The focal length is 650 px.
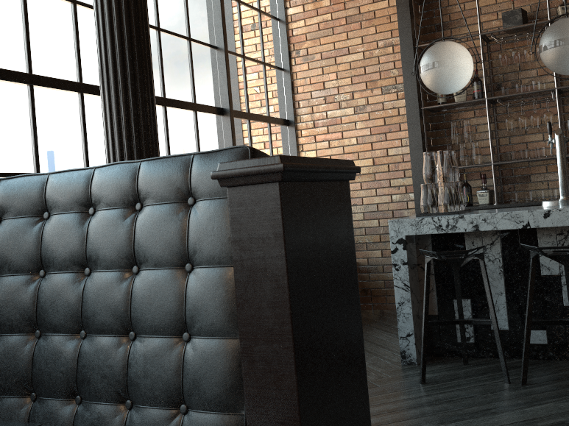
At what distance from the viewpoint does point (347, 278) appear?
5.80 ft

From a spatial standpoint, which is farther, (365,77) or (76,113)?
(365,77)

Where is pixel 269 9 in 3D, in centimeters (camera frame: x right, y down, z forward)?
(-14, -200, 633)

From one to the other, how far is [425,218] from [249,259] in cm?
265

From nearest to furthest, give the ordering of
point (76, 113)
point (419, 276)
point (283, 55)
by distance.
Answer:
point (76, 113), point (419, 276), point (283, 55)

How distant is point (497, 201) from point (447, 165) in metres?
1.69

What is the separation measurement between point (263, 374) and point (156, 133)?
1238 mm

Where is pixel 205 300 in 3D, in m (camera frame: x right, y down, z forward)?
(-0.20, 0.22, 1.63)

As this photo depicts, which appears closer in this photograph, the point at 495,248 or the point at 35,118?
the point at 35,118

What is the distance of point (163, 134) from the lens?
184 inches

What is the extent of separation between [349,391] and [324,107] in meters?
4.86

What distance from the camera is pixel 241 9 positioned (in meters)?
5.83

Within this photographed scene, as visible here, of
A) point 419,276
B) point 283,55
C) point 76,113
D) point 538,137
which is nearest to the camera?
point 76,113

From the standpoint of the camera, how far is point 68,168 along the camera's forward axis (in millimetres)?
3828

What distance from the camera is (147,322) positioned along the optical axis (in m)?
1.70

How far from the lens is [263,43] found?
617 cm

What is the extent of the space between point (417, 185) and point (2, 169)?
3702 mm

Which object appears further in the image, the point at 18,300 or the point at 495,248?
the point at 495,248

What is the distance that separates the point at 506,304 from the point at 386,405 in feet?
3.81

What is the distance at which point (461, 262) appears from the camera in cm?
384

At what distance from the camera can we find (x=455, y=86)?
163 inches

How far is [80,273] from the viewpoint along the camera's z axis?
1858 millimetres

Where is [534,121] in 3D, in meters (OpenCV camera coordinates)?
(2.12, -0.78, 5.55)
